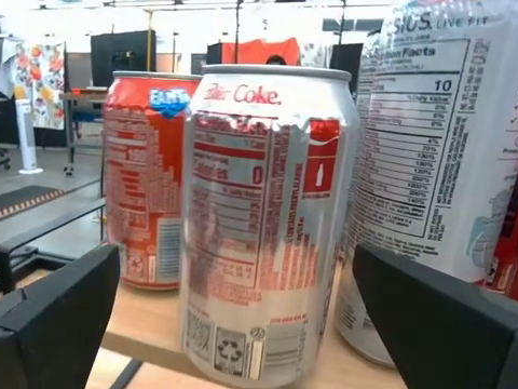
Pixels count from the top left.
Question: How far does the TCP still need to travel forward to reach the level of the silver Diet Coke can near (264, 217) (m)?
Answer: 0.011

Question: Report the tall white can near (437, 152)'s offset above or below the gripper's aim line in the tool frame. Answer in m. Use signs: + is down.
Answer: -0.026

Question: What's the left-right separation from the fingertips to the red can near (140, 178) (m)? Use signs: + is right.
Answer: -0.046

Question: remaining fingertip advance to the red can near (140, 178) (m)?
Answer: 0.079

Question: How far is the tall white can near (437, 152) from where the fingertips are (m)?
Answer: 0.081

